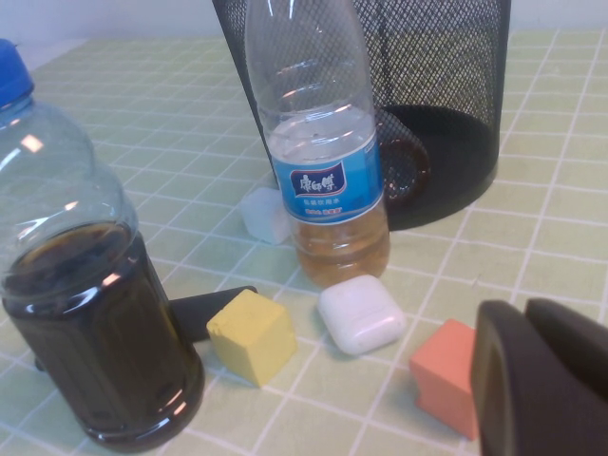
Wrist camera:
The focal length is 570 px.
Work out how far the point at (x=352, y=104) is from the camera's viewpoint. Around 340 millimetres.
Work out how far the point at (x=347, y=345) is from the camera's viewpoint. Around 386 millimetres.
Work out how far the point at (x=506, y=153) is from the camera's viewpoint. Around 570 millimetres.
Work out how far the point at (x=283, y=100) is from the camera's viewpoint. Around 334 millimetres.
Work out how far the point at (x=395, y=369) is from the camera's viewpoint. Around 380 millimetres.
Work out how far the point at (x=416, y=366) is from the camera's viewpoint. Around 324 millimetres.
